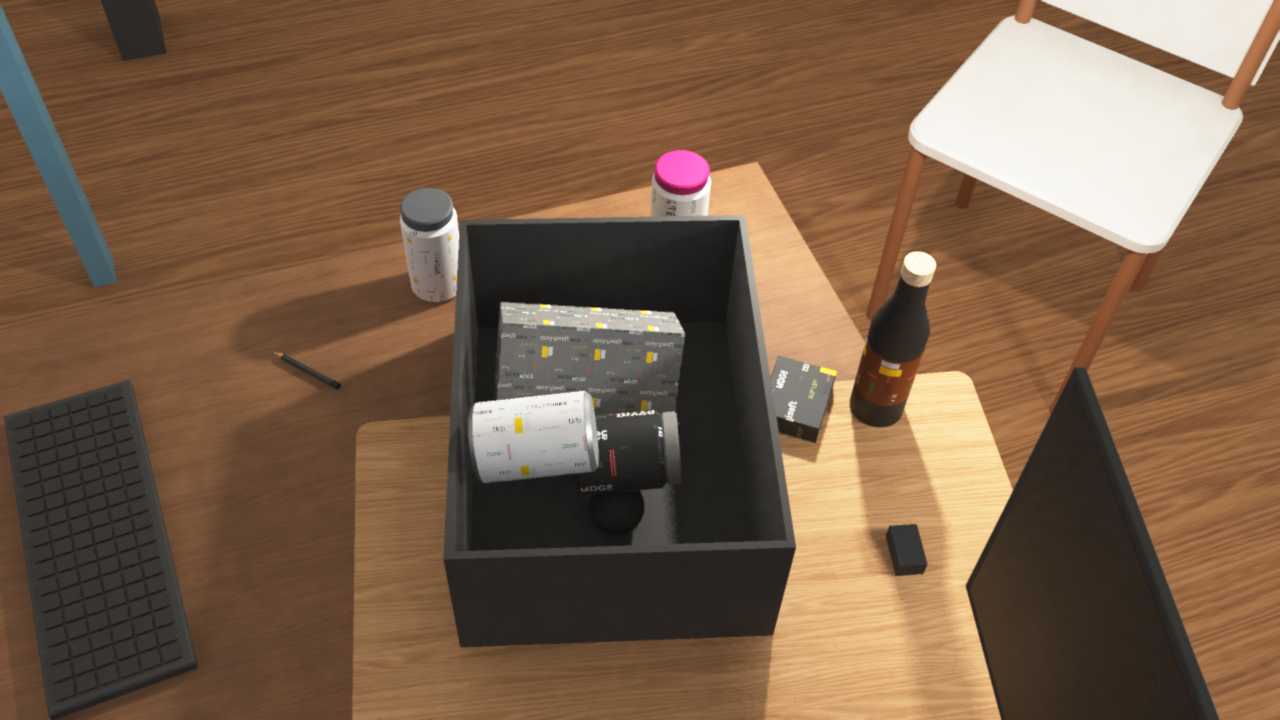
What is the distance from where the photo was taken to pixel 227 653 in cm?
115.9

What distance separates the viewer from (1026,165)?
1.960 m

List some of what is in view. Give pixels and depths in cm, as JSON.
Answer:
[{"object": "pencil", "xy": [309, 370], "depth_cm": 136.0}, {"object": "block", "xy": [906, 550], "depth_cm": 122.6}]

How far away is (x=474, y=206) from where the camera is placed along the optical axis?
2.512 m

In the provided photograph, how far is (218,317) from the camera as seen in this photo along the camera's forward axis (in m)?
1.412

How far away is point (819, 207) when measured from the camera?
100.05 inches

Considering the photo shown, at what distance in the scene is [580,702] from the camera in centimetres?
114.0

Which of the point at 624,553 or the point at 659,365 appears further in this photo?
the point at 659,365

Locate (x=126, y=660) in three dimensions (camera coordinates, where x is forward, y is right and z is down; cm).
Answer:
(113.4, -47.3, 27.7)

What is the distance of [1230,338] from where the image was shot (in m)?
2.355

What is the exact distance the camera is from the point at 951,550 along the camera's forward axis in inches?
49.30

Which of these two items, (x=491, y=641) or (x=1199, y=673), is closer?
(x=1199, y=673)

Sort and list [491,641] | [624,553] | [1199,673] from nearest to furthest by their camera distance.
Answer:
[1199,673], [624,553], [491,641]

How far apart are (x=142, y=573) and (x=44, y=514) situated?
128 mm

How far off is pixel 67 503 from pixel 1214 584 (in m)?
1.725

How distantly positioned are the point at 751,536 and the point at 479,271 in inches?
16.03

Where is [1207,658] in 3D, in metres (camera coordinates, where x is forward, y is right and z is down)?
(1.942, 0.895, 0.471)

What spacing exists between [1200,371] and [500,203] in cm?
139.3
